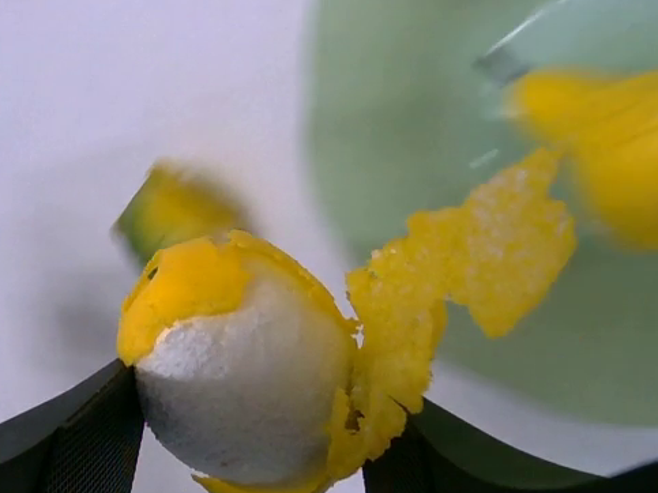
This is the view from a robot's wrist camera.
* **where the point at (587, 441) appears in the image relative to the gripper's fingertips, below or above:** below
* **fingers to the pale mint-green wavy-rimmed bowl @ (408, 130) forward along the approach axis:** 0.130 m
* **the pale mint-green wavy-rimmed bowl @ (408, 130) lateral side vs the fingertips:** right
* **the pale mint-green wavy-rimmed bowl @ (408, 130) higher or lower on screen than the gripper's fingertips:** higher
